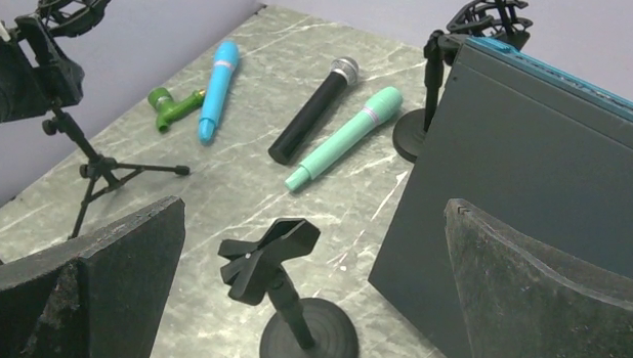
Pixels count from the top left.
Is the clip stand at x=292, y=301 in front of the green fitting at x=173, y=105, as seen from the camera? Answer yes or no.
yes
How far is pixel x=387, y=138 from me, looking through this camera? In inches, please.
27.1
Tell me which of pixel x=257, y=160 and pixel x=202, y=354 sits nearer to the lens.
pixel x=202, y=354
